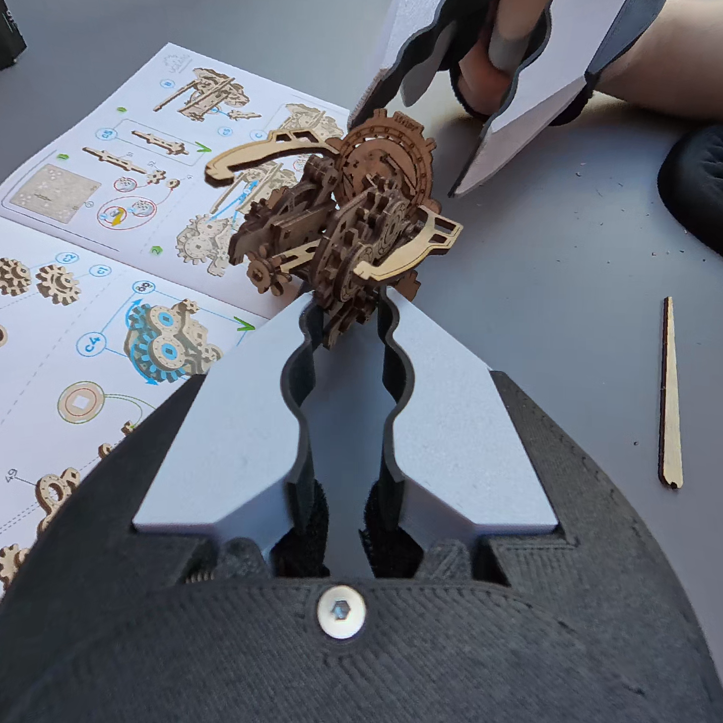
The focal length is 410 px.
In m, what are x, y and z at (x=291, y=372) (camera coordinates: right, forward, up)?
(-0.016, 0.098, -0.002)

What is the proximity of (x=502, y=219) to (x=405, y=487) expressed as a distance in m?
0.199

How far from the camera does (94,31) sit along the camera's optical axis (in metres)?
0.225

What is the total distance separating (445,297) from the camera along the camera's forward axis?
0.650 feet

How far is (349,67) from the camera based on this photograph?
25.5 centimetres

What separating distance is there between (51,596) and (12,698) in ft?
0.036

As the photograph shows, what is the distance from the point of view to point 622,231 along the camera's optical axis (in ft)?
0.790

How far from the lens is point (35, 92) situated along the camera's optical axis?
0.655ft

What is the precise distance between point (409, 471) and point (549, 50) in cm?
17.2

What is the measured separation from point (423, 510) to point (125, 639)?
44 mm

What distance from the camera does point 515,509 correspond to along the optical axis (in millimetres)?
69

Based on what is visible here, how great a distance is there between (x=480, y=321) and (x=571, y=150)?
162mm

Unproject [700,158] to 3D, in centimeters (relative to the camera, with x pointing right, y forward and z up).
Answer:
(22.0, 25.5, 13.2)

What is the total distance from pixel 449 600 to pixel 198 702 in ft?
0.099

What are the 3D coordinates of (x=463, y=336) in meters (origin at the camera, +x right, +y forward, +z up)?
(0.048, 0.191, 0.013)

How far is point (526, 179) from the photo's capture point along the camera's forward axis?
244mm

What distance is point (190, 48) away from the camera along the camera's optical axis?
0.769 ft

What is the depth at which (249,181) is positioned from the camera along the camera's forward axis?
0.202m
